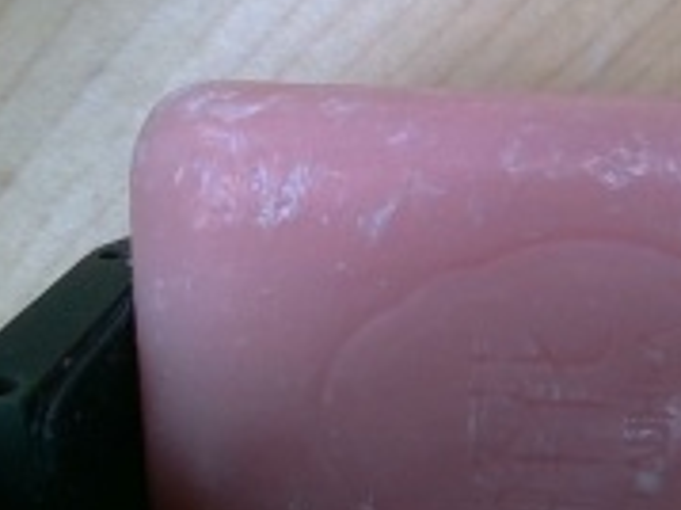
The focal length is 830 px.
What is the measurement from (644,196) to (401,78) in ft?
0.202

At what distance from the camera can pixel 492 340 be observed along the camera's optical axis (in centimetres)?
7.0

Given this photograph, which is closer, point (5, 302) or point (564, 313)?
point (564, 313)

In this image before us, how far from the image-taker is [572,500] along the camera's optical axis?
73 millimetres

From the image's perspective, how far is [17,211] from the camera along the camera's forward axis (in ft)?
0.438

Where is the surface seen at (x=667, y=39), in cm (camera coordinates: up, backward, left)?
(3.1, -11.4, -4.7)

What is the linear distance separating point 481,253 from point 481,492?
23 millimetres

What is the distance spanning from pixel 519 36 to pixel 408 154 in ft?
0.189

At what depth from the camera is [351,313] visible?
0.235ft

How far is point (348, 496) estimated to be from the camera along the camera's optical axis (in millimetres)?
76

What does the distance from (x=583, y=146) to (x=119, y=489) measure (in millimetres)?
54

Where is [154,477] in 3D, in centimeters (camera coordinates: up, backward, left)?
(-2.2, -8.3, 1.8)

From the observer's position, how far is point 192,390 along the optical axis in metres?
0.077

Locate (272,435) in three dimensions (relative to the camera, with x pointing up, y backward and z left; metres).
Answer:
(-0.016, -0.076, 0.006)

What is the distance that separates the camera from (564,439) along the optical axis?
2.80 inches

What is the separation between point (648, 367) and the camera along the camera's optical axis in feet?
0.223

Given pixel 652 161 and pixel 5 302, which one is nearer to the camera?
pixel 652 161

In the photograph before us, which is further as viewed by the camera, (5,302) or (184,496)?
(5,302)

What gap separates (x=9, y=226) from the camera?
0.134 m

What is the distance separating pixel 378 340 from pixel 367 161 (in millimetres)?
15
